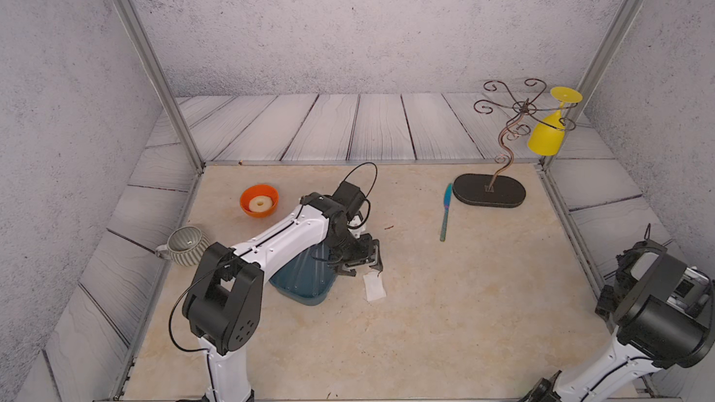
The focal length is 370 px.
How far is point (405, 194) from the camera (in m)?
1.16
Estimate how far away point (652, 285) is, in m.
0.51
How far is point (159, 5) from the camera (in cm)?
88.8
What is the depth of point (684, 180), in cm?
75.6
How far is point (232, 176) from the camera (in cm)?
121.5
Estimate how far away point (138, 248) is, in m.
0.94
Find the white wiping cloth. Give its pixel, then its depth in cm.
(373, 287), 92.9 cm
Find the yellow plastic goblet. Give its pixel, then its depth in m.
(546, 138), 0.990 m
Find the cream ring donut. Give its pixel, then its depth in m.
(257, 203), 1.077 m
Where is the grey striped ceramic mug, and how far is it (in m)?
(179, 248), 1.008 m
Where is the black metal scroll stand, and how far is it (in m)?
(494, 190), 1.133 m
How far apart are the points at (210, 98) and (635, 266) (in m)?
1.10
